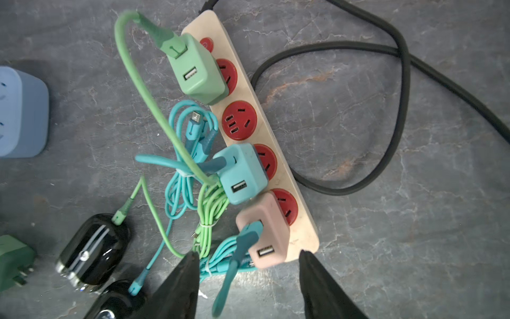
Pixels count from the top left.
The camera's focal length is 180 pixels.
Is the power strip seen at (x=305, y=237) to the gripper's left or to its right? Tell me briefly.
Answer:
From what I can see, right.
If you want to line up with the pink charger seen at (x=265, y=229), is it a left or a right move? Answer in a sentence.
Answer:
For the pink charger seen at (x=265, y=229), it's right.
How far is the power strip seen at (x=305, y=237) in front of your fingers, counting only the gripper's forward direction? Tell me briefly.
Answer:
Still 5.8 cm.
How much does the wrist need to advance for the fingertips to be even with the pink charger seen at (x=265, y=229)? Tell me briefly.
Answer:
2.8 cm along the approach axis.
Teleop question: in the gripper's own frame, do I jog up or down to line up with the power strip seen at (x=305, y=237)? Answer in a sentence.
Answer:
You'd move down.
